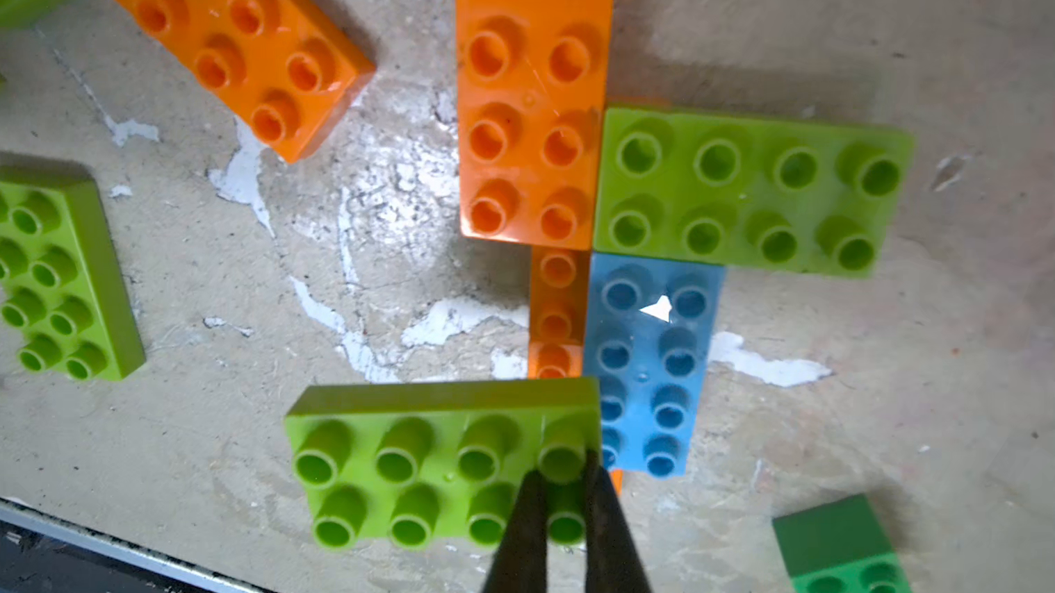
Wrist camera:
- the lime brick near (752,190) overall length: 6 cm
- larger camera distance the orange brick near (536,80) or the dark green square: the dark green square
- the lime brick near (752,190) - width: 3 cm
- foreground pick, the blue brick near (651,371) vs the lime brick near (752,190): the lime brick
